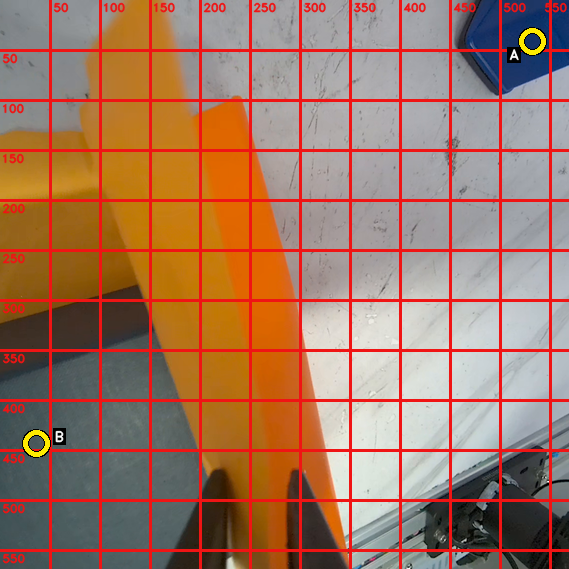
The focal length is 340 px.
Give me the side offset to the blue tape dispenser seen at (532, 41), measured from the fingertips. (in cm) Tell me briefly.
Probably 17.9 centimeters right.

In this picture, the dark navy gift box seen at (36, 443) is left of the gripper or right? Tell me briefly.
Left for the dark navy gift box seen at (36, 443).

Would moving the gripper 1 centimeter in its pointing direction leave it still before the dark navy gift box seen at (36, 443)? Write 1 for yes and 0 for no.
1

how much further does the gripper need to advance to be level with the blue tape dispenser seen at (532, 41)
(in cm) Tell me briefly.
Roughly 20.0 centimeters.

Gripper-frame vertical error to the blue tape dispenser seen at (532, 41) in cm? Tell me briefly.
Around 12.7 centimeters up, I think.

